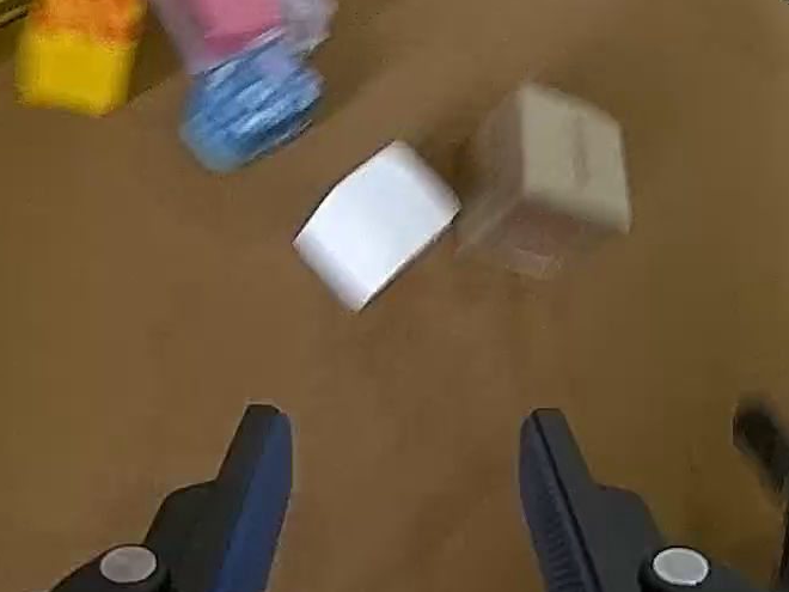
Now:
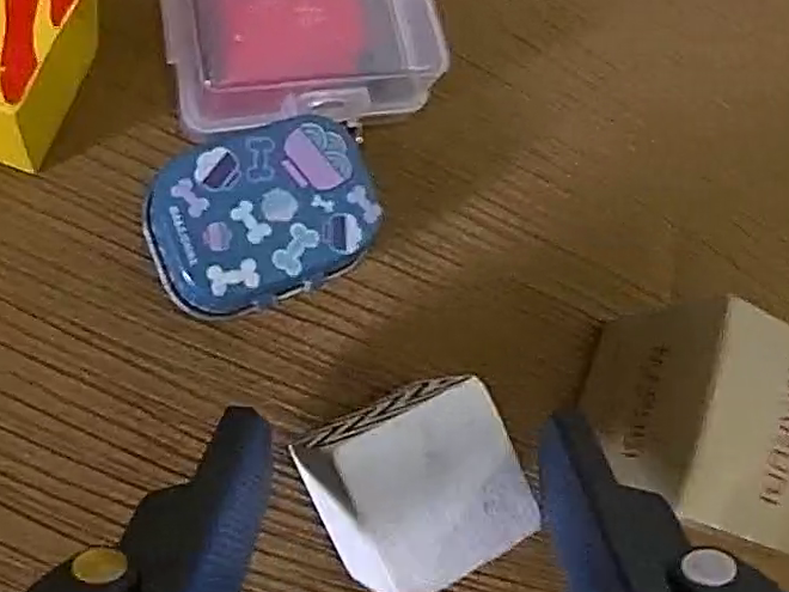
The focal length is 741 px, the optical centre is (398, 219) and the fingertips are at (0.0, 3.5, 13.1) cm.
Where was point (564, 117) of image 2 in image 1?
[415, 35]
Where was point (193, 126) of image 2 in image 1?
[197, 69]
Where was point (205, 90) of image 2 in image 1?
[206, 45]
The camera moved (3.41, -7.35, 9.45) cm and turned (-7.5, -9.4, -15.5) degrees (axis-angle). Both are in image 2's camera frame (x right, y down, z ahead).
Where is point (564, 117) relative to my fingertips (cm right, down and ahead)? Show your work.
Same point in image 1: (415, 35)
Lens distortion: small
With the camera's turn undone = (415, 35) rotated by (7.5, 9.4, 15.5) degrees = (606, -48)
Disparity in y = -48 − 117 = -165 px
Pixels from centre = -48 − 219 = -267 px
Depth = (focal length × move down − pixels from centre × move ahead) / disparity = (741 × (-7.35) − (-267) × 9.45) / (-165) = (-5446.35 − (-2523.15)) / (-165) = -2923.2 / (-165) = 17.7 cm
Right of the camera = (x − centre x) × depth / focal length = (564 − 398) × 17.7 / 741 = 4.0 cm
Down from the camera = (y − centre y) × depth / focal length = (117 − 219) × 17.7 / 741 = -2.4 cm
From the fingertips = (right, down, depth) − fingertips = (4.0, -2.4, 17.7) − (0.0, 3.5, 13.1) = (4.0, -5.9, 4.6) cm
Between the fingers? no
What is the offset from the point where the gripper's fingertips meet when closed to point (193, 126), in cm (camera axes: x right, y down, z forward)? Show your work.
Same point in image 1: (197, 69)
Lens distortion: small
With the camera's turn undone = (197, 69) rotated by (7.5, 9.4, 15.5) degrees = (377, -62)
Disparity in y = -62 − 126 = -188 px
Pixels from centre = -62 − 219 = -281 px
Depth = (focal length × move down − pixels from centre × move ahead) / disparity = (741 × (-7.35) − (-281) × 9.45) / (-188) = (-5446.35 − (-2655.45)) / (-188) = -2790.9 / (-188) = 14.8 cm
Right of the camera = (x − centre x) × depth / focal length = (193 − 398) × 14.8 / 741 = -4.1 cm
Down from the camera = (y − centre y) × depth / focal length = (126 − 219) × 14.8 / 741 = -1.9 cm
From the fingertips = (right, down, depth) − fingertips = (-4.1, -1.9, 14.8) − (0.0, 3.5, 13.1) = (-4.1, -5.4, 1.7) cm
Between the fingers? no
